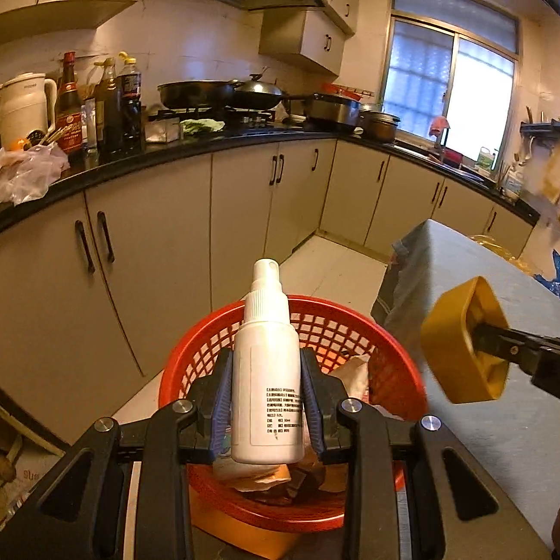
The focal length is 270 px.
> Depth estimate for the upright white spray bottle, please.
9.7 cm
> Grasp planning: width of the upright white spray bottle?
2.8 cm
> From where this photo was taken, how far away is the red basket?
22.2 cm
